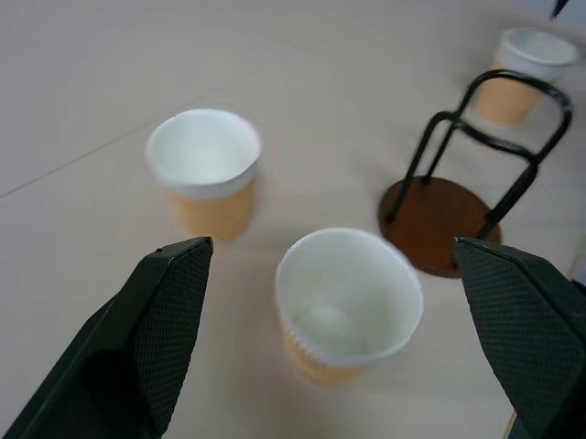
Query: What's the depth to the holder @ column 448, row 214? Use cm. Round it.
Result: 30 cm.
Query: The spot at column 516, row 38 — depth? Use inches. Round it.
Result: 15 in.
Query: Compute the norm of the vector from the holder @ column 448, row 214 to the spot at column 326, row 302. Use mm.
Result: 140 mm.
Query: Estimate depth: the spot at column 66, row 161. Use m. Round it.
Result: 0.33 m.
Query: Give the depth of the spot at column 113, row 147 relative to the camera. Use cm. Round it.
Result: 34 cm.
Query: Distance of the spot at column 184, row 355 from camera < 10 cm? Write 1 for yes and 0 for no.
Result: 1
